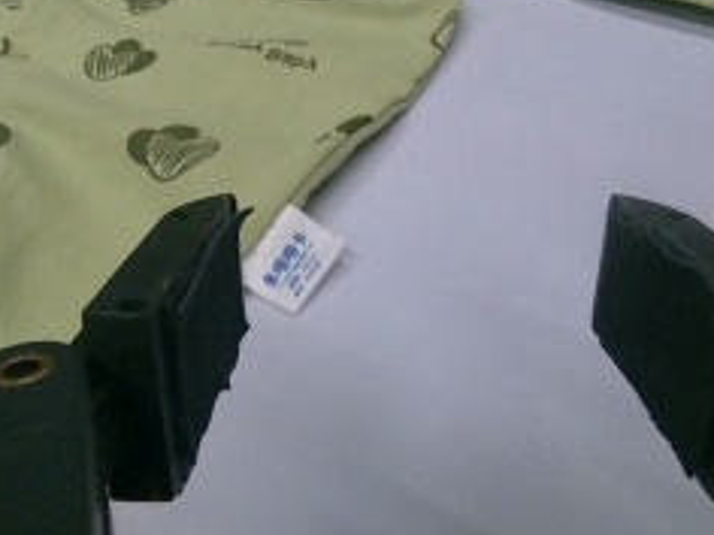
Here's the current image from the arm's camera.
The span of the small white care label from edge to edge is 2cm.
